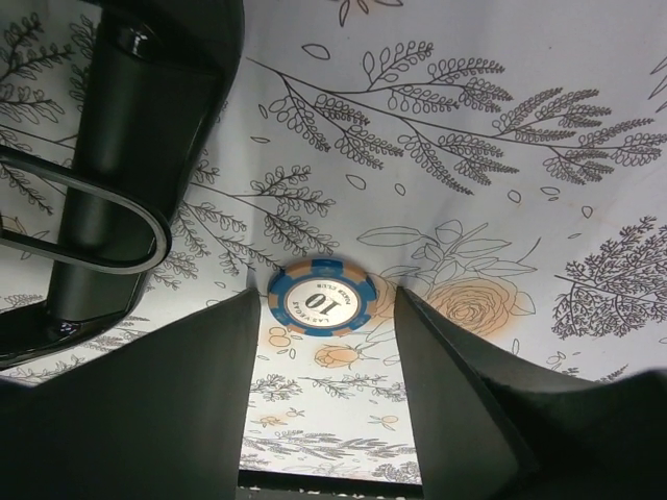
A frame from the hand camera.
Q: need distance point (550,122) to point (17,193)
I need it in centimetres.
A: 15.3
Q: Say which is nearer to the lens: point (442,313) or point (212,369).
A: point (212,369)
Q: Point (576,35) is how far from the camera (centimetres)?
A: 9.2
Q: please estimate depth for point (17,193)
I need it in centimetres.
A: 12.1
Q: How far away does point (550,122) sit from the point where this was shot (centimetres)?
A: 10.6
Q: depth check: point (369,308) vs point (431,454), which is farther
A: point (369,308)
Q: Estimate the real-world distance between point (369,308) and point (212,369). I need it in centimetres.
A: 8.0
